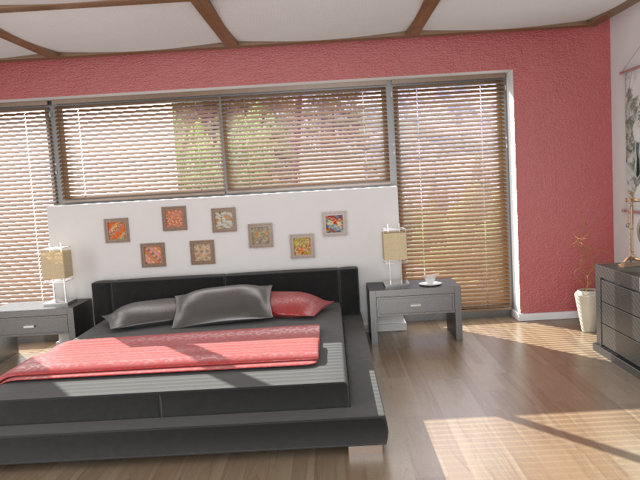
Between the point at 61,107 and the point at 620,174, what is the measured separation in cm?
470

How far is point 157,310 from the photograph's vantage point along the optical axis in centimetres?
478

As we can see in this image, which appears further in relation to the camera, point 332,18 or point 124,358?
point 332,18

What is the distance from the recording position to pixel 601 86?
17.6ft

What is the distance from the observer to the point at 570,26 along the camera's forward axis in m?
5.09

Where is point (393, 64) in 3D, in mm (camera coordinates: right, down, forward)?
(608, -1441, 5382)

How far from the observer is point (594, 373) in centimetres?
405

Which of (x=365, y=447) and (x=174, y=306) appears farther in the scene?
(x=174, y=306)

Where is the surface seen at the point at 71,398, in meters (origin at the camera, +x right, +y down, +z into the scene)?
(-1.21, 0.77, 3.21)

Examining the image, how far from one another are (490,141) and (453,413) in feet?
9.26

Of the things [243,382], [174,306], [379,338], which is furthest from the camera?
[379,338]

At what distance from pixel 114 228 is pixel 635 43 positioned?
433 centimetres

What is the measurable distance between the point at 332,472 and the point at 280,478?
0.23 metres

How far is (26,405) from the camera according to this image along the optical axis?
10.5ft

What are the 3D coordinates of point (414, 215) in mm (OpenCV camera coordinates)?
(818, -211, 5660)

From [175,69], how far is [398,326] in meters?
2.81

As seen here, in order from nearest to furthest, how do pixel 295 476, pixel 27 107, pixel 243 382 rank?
1. pixel 295 476
2. pixel 243 382
3. pixel 27 107

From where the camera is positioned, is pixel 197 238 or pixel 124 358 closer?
pixel 124 358

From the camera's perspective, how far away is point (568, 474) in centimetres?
276

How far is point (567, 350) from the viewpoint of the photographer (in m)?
4.60

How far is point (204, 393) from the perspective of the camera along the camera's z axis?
320 centimetres

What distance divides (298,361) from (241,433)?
23.2 inches

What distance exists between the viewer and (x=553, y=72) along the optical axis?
537cm
